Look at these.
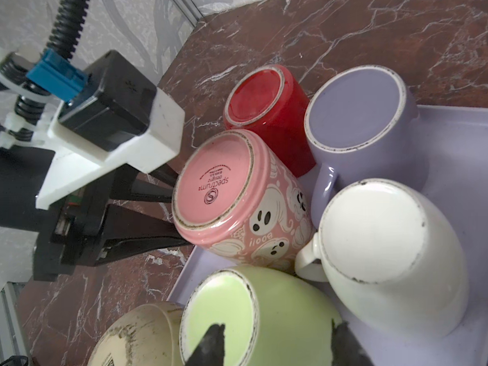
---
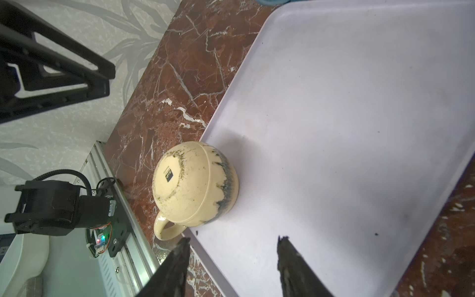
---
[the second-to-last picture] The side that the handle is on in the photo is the right.
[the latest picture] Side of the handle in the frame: left.
